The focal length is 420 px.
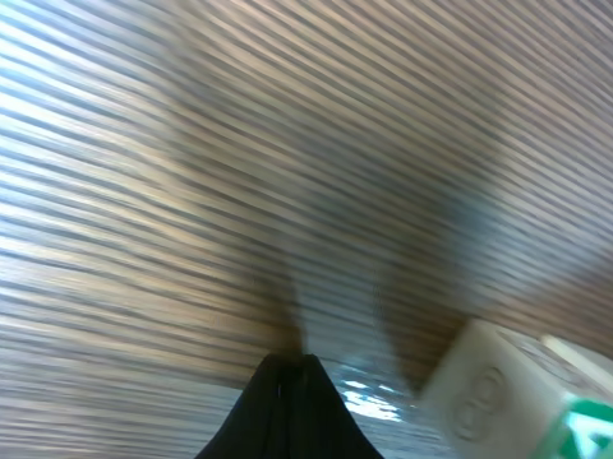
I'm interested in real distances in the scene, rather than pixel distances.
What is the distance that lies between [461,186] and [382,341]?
1.55 inches

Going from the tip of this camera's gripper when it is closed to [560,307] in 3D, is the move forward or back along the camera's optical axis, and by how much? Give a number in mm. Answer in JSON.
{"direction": "forward", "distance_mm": 18}

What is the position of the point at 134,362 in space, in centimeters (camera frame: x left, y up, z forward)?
(3.4, -2.7, 8.1)

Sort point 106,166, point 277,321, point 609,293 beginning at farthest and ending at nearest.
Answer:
1. point 609,293
2. point 277,321
3. point 106,166

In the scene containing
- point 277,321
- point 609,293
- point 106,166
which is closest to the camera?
point 106,166

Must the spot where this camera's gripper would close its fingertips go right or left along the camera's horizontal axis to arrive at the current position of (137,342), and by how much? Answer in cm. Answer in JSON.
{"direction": "left", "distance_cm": 2.9}

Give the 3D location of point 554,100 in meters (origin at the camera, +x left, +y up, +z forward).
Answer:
(-0.053, 0.028, 0.089)

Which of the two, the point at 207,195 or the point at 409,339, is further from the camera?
the point at 409,339

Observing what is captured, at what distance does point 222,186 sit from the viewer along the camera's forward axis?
7.4 centimetres

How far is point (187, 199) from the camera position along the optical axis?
7.3 centimetres

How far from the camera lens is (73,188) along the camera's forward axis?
6.7 cm

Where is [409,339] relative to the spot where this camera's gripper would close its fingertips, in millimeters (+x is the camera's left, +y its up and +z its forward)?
(-29, 7, 5)

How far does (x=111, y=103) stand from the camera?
6.4cm

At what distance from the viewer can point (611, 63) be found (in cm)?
9.1

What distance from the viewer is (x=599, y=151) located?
98mm

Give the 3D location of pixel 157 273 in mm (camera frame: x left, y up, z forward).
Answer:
(28, -8, 76)

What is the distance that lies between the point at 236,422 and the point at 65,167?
0.160 ft

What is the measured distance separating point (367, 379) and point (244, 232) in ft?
0.16

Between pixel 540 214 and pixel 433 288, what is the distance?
0.103 ft

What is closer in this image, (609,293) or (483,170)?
(483,170)

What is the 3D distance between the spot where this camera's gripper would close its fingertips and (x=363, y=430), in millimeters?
29

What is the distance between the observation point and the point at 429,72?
0.08m

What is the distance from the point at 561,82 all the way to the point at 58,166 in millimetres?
99

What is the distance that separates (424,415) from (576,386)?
3.9 centimetres

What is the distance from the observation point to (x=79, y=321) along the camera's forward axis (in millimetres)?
75

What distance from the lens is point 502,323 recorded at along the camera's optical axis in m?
0.11

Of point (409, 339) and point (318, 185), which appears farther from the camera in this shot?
point (409, 339)
